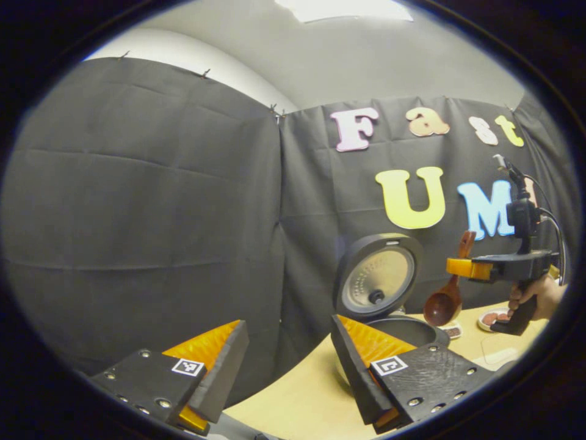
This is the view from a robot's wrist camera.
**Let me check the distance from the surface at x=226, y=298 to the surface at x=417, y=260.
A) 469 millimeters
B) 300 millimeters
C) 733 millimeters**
C) 733 millimeters

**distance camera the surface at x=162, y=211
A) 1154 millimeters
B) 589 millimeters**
B) 589 millimeters

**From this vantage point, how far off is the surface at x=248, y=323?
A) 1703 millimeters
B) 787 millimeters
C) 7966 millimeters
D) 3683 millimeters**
B) 787 millimeters

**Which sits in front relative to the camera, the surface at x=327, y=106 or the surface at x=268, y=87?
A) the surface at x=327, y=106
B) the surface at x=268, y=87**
A) the surface at x=327, y=106

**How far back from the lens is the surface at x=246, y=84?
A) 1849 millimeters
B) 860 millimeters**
A) 1849 millimeters

